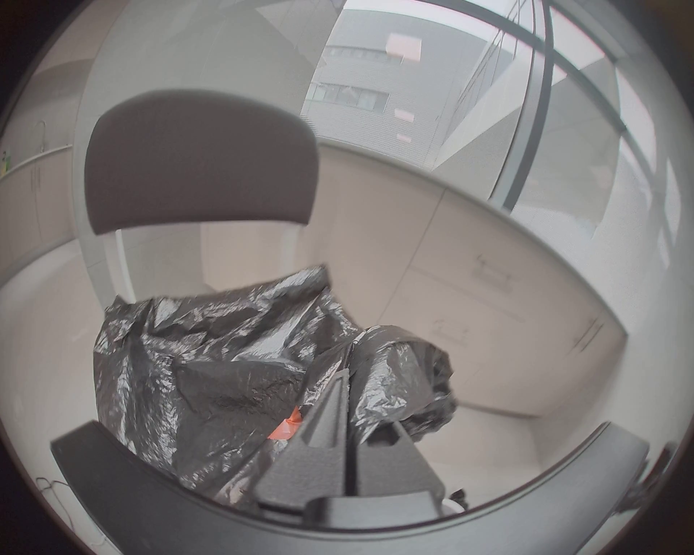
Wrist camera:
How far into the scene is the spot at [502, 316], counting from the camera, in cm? 46.8 centimeters
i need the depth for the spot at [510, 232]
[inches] 14.8 inches
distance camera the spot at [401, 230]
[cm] 46.2 centimeters
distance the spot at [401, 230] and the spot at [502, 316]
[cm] 42.0 centimeters
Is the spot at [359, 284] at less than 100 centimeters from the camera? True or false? true
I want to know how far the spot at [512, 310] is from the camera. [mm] 452 millimeters
